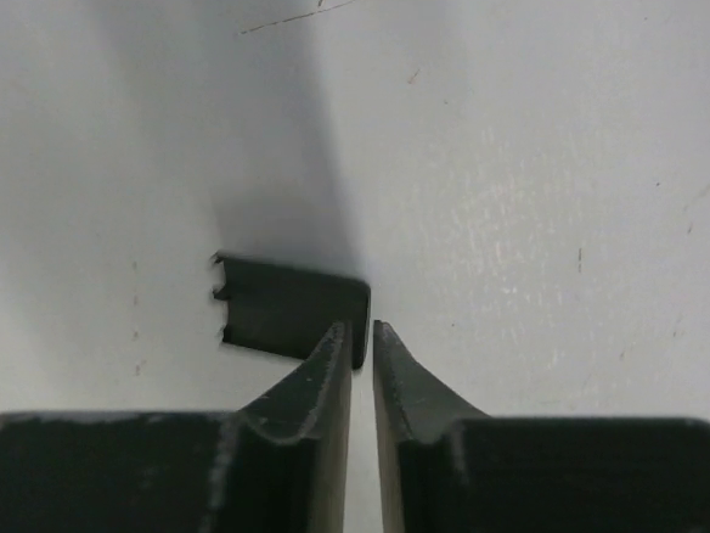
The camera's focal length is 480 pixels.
Question: checking depth order, point (15, 292) or point (640, 4) nearer the camera?
Options: point (640, 4) | point (15, 292)
Answer: point (640, 4)

Question: Point (668, 150) or point (128, 296), which one's closer?
Options: point (668, 150) | point (128, 296)
Answer: point (668, 150)

Question: How far is point (469, 125) located from point (15, 292)?
Options: 11 cm | 6 cm | 19 cm | 33 cm
Answer: 19 cm

Question: How far off is point (69, 242) from whoever took this picture?
Options: 18 cm | 13 cm
Answer: 18 cm

Question: I want to know how far point (469, 125) is from the camera.
Options: 16 cm | 31 cm
Answer: 16 cm

Question: Distance from point (668, 150) to point (69, 242)?
Options: 22 cm | 11 cm | 6 cm
Answer: 22 cm

